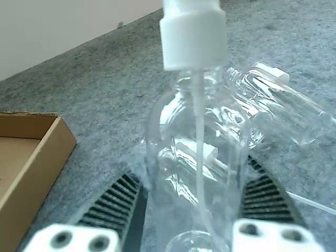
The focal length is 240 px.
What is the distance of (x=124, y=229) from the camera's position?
8.8 centimetres

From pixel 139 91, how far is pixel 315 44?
0.795 feet

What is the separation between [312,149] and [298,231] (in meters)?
0.16

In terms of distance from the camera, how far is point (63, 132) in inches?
9.41

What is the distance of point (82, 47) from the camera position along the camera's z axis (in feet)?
1.38

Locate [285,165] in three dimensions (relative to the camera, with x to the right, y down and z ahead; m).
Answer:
(0.103, 0.034, 0.207)

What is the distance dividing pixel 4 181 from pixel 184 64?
0.24 meters

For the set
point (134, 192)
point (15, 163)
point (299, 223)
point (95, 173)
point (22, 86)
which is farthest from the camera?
point (22, 86)

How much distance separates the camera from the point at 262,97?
0.869ft

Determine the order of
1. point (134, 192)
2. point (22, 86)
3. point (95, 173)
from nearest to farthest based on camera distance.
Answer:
point (134, 192) → point (95, 173) → point (22, 86)

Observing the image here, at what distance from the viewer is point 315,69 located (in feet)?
0.93

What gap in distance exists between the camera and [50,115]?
241 mm

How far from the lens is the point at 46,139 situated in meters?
0.22

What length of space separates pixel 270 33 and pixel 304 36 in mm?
46

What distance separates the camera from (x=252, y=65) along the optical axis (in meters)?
0.31

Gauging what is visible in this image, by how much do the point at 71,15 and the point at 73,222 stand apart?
402 mm

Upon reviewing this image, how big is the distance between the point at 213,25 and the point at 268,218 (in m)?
0.08

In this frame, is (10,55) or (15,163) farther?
(10,55)

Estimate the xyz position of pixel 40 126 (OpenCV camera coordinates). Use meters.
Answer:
(-0.138, 0.000, 0.258)

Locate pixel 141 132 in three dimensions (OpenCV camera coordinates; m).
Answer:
(-0.030, 0.007, 0.261)

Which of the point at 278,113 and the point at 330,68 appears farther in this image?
the point at 330,68

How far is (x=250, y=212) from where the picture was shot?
3.49 inches

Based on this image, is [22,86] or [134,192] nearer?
[134,192]
